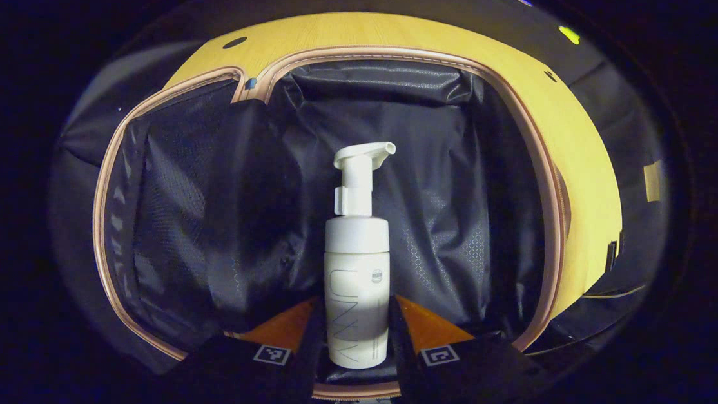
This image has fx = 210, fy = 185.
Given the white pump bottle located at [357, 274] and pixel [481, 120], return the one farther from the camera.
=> pixel [481, 120]
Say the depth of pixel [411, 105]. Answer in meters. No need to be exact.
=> 0.18
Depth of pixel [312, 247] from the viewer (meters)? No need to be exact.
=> 0.17
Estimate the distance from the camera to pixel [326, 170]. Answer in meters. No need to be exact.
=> 0.18
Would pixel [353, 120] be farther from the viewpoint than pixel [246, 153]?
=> yep
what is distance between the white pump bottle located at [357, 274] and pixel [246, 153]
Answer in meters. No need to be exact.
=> 0.11
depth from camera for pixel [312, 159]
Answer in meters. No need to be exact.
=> 0.18
